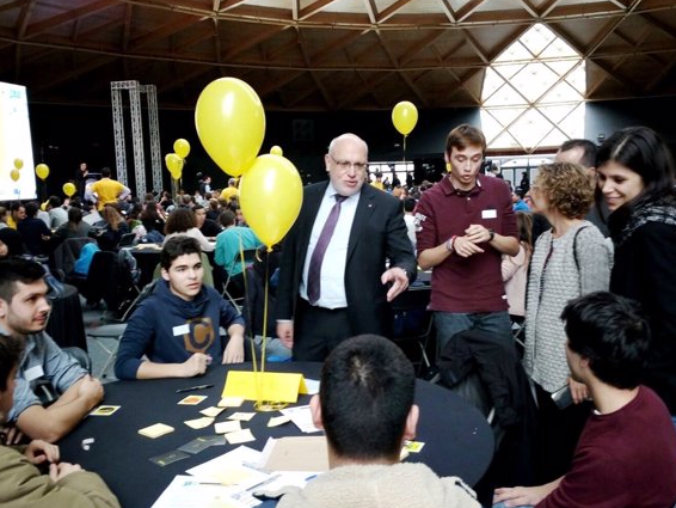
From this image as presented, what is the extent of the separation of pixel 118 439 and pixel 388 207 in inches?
67.0

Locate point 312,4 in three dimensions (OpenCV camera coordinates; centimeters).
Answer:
(-71, -690, 1596)

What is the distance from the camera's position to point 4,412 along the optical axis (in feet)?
4.88

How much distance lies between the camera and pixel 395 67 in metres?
19.8

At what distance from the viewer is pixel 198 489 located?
146cm

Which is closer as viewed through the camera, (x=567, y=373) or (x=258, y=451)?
(x=258, y=451)

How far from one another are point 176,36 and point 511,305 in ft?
50.4

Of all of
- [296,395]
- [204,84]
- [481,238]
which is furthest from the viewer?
[204,84]

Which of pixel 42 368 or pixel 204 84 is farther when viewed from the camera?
pixel 204 84

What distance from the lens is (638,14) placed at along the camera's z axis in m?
17.2

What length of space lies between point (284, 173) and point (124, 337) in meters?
1.04

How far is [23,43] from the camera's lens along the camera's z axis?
14.3 meters

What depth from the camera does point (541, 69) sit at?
2066cm

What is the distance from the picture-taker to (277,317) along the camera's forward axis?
2.85 m

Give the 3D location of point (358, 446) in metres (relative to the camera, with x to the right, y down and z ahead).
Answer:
(0.03, 0.32, 0.96)

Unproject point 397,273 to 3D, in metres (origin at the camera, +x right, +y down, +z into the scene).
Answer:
(0.27, 0.09, 2.66)

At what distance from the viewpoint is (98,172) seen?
714 inches

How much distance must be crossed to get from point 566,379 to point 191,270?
1721 mm

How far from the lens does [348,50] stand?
19076 mm

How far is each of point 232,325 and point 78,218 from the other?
5850mm

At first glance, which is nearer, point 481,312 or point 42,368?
point 42,368

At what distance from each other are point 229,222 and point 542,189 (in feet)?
16.3

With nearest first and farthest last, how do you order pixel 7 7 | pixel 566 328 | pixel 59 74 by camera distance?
pixel 566 328
pixel 7 7
pixel 59 74
